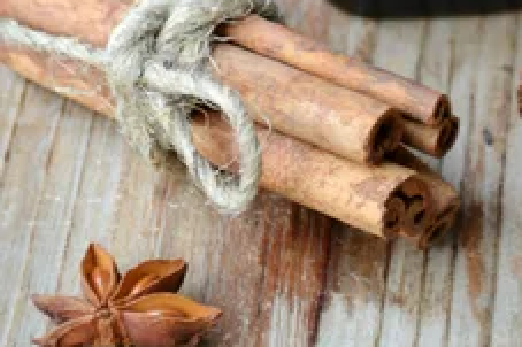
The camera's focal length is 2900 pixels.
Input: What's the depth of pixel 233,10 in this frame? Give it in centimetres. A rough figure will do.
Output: about 42 cm
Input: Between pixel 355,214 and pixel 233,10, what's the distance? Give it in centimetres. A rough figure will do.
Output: about 4 cm
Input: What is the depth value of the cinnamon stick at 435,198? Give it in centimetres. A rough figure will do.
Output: about 41 cm
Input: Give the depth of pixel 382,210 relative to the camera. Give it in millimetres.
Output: about 402 mm
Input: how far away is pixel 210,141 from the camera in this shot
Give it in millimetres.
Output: about 414 mm
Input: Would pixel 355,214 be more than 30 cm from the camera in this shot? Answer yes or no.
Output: yes
